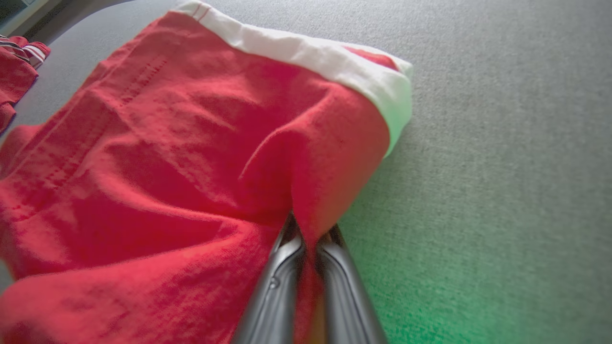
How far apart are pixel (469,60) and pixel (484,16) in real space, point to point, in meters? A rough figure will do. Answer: It's about 0.05 meters.
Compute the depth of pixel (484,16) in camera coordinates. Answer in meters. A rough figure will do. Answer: Roughly 0.15 meters.
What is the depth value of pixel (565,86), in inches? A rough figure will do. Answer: I'd say 4 inches.
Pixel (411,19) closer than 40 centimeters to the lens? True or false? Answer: true
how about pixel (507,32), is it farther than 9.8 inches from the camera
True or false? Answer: false
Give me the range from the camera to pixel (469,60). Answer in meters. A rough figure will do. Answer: I'd estimate 0.14 meters.
